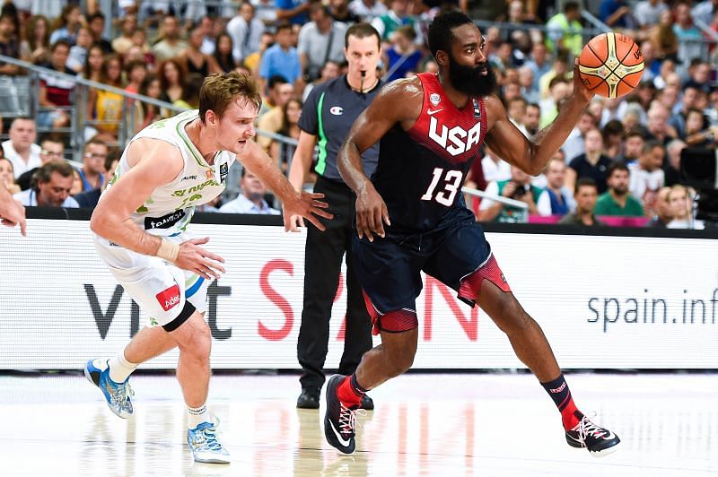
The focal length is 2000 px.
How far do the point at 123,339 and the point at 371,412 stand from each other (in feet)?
9.60

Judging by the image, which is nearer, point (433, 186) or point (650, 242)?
point (433, 186)

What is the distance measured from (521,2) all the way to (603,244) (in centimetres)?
1624

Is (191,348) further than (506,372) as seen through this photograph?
No

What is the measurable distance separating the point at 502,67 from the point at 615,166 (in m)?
7.26

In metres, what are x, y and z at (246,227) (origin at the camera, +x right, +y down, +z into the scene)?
(-0.90, -0.09, 15.93)

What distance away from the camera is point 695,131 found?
25.5 m

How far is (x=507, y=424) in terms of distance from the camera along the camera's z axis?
40.5ft

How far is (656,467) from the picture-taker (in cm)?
998

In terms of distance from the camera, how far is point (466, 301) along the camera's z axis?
1006cm

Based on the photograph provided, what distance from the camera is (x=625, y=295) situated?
1734 cm

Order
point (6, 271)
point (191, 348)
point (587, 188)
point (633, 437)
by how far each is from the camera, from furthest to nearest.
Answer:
point (587, 188) → point (6, 271) → point (633, 437) → point (191, 348)

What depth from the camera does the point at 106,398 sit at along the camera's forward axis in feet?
37.8

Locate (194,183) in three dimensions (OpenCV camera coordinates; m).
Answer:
(-0.82, -0.27, 9.98)

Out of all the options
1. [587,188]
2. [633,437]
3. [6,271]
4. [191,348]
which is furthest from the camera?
[587,188]

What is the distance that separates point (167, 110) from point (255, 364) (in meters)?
6.46

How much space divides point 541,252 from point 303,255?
221cm

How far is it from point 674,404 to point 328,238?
2908 mm

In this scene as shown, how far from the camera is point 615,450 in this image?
9410mm

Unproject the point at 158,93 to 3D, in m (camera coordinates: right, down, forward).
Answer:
(-2.26, -1.63, 22.59)

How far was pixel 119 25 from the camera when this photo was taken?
27.0 m

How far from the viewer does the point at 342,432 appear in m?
10.4

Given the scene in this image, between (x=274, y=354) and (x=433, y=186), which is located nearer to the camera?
(x=433, y=186)
